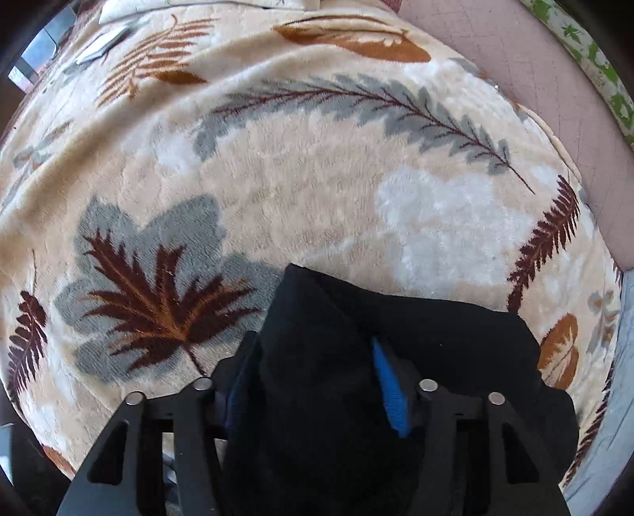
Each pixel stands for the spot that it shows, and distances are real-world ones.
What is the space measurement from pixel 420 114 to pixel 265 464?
0.743 feet

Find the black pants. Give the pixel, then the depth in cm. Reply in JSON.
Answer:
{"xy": [329, 357], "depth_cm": 10.6}

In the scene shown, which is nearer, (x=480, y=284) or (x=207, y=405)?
(x=207, y=405)

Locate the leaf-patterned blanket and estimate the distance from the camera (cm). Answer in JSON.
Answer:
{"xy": [317, 179], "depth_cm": 12.5}

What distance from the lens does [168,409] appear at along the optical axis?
0.06 m

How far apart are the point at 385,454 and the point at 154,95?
0.838 ft

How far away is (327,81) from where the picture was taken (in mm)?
129

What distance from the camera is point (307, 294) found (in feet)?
0.38

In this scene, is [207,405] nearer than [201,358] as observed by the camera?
Yes

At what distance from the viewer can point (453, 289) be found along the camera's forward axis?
0.419 ft

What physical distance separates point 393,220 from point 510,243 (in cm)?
9.9

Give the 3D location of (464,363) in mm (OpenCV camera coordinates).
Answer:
(85, 50, 112)

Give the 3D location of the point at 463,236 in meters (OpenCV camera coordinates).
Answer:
(0.093, -0.023, 0.130)

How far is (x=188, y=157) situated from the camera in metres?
0.12

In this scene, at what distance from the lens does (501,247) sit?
13.2cm

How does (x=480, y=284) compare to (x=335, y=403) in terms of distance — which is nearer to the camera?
(x=335, y=403)

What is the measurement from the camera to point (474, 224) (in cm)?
13.1

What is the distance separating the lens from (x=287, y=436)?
0.296ft

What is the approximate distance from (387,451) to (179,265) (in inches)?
5.51
